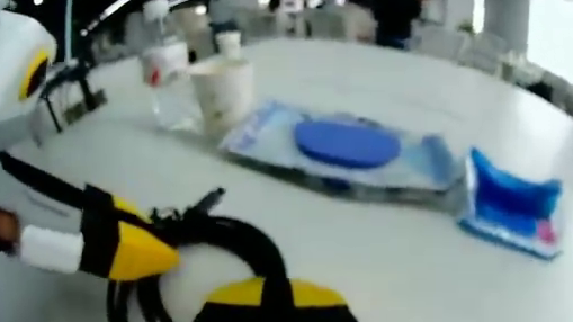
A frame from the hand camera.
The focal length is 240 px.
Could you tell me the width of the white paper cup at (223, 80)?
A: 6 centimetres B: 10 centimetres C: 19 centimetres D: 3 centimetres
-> A
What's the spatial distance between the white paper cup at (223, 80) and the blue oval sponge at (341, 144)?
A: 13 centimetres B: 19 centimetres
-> A
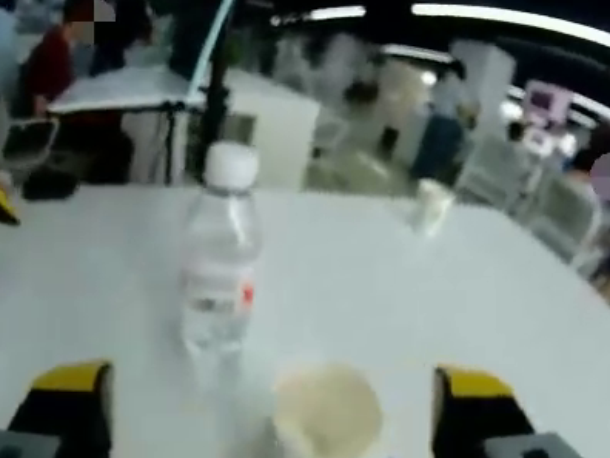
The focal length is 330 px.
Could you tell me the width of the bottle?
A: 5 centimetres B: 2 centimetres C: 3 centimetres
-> A
